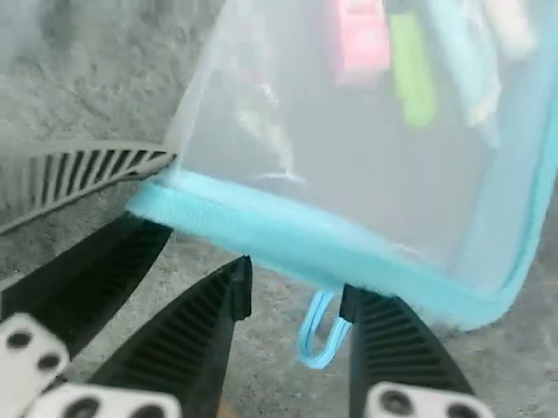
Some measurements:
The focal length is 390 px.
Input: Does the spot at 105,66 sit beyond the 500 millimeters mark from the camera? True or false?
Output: False
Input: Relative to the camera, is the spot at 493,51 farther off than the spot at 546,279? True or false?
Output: False
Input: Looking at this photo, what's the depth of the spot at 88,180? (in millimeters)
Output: Around 121 millimeters
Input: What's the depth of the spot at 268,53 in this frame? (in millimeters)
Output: Around 194 millimeters
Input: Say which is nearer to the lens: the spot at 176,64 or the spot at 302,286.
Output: The spot at 176,64
